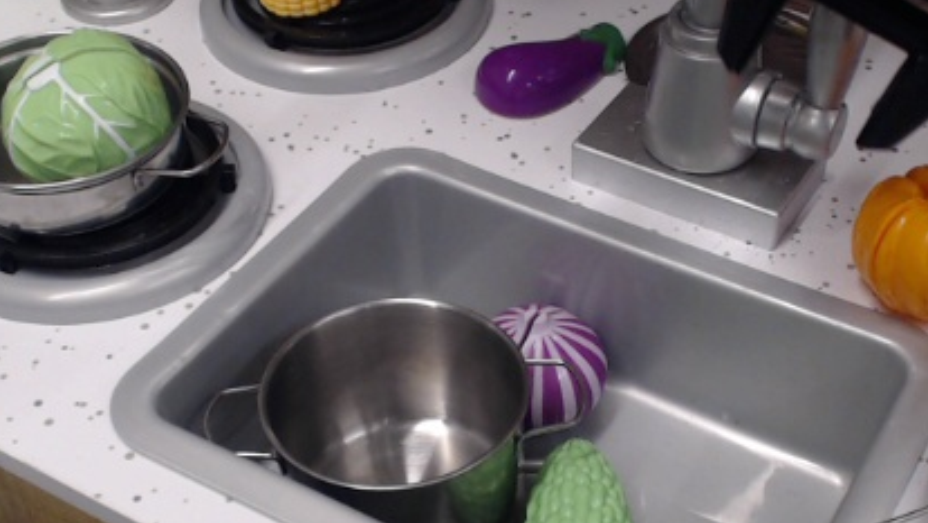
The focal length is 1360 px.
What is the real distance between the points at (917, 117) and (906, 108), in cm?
0.5
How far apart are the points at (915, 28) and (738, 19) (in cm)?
5.6
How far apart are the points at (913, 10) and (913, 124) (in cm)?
3.8
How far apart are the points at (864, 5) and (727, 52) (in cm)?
4.9
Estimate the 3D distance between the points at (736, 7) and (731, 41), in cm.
1.5
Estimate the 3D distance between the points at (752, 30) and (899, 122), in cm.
5.8
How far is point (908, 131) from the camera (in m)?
0.452
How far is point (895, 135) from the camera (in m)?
0.455
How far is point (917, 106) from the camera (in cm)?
44.1
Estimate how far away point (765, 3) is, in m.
0.435
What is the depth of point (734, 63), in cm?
46.3
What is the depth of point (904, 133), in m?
0.453
